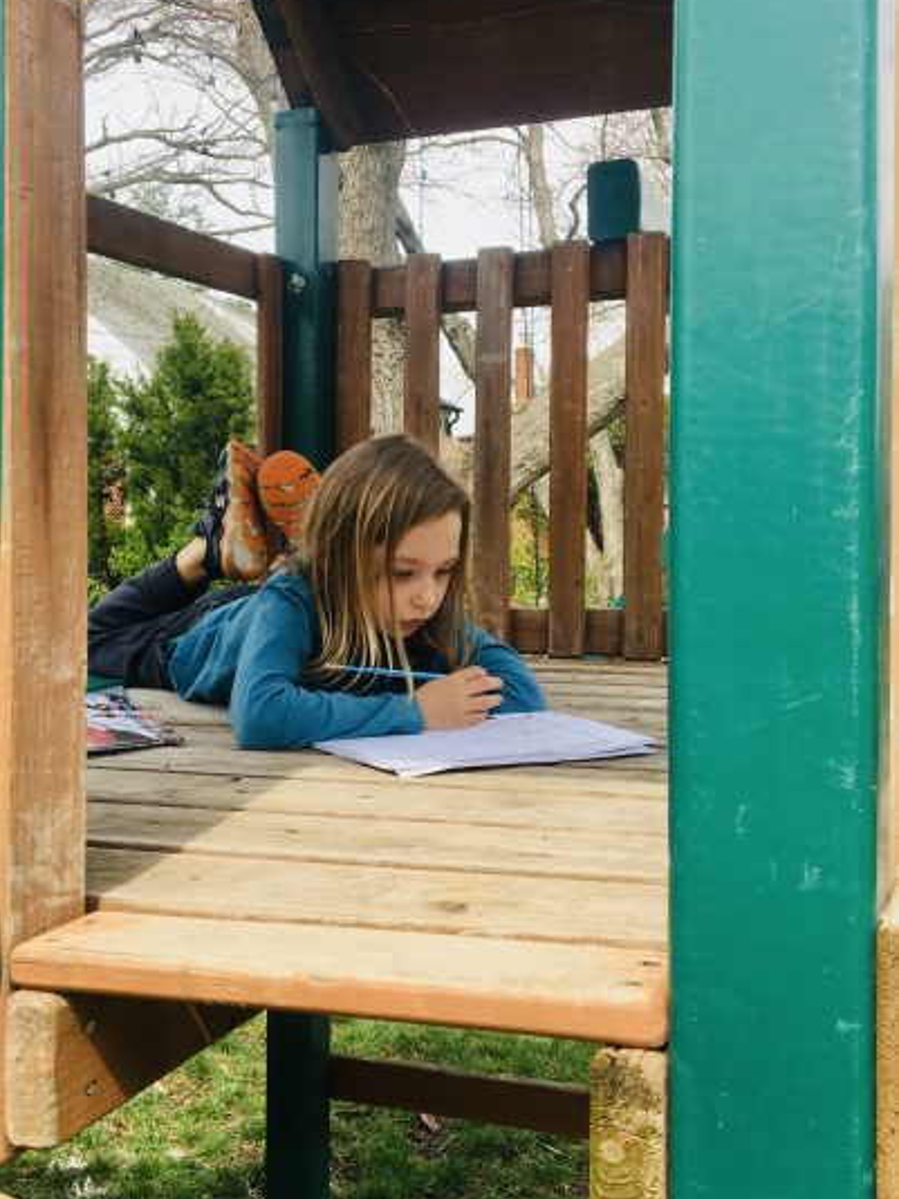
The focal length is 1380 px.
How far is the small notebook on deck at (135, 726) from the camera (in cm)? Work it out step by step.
Edge pixels: (85, 738), (182, 738)
True span ≈ 15.5 cm
Apparent span = 182 - 85 = 97 px
Depth = focal length × true span / apparent span = 1380 × 15.5 / 97 = 220.5 cm
